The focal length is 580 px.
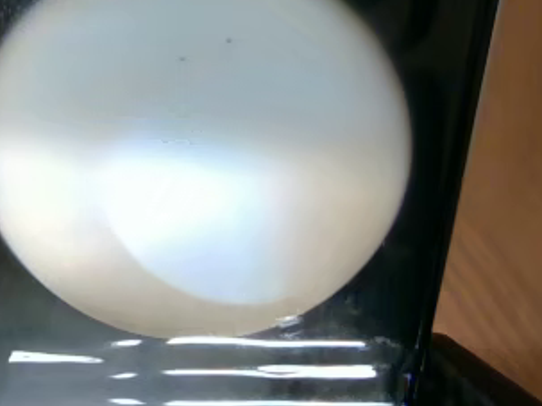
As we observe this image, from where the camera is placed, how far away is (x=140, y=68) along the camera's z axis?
69 millimetres

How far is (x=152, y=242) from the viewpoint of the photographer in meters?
0.079

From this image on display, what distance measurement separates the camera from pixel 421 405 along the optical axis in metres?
0.100

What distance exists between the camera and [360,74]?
0.239 ft

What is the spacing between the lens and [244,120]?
73 mm

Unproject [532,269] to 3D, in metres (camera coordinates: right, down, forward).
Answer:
(0.171, 0.043, 0.409)

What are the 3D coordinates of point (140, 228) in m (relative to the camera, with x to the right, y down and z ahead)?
(-0.018, 0.003, 0.078)

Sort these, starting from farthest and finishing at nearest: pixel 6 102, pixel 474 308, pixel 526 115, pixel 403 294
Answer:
pixel 474 308
pixel 526 115
pixel 403 294
pixel 6 102

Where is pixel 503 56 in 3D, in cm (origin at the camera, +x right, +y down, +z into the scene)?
(13.0, -8.3, 33.7)

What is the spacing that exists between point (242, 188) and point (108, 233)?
1.9 cm

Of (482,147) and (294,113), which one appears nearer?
(294,113)

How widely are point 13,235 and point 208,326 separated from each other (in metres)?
0.031

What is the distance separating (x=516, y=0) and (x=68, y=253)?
12.49 inches

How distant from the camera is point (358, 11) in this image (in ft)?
0.231

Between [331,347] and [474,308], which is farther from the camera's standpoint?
[474,308]

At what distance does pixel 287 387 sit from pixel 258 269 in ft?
0.086

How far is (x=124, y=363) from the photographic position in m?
0.093

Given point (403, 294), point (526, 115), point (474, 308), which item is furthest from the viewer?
point (474, 308)

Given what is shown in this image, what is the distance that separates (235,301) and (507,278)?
0.362 metres

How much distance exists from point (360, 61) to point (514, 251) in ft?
1.182

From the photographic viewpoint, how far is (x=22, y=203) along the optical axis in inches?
2.93

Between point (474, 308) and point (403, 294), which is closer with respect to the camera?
point (403, 294)

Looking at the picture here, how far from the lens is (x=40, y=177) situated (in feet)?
0.240
